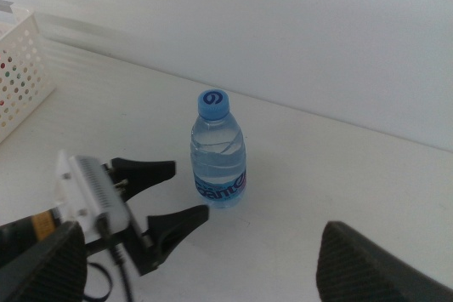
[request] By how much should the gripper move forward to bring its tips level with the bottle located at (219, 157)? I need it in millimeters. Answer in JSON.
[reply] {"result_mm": 278}
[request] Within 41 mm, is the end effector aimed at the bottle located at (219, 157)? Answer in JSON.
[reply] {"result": false}
